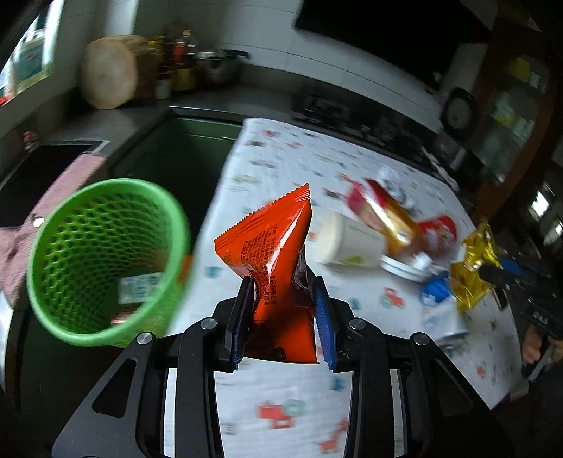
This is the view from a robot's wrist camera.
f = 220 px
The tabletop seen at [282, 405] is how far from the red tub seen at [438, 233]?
The red tub seen at [438, 233] and the tabletop seen at [282, 405] are 35.5 cm apart.
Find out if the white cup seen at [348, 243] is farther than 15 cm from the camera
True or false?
True
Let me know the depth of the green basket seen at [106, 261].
The range from the camera to the green basket seen at [106, 261] is 33.8 cm.
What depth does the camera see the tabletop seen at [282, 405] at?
The camera is separated from the tabletop seen at [282, 405] by 16.1 cm.
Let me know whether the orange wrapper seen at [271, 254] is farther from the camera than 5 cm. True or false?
True
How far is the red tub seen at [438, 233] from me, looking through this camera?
Looking through the camera, the red tub seen at [438, 233] is about 31.2 cm away.
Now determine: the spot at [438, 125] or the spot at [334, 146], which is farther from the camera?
Between the spot at [438, 125] and the spot at [334, 146], the object deeper in the scene is the spot at [438, 125].
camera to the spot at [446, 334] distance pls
The spot at [446, 334] is at a depth of 19.1 cm.
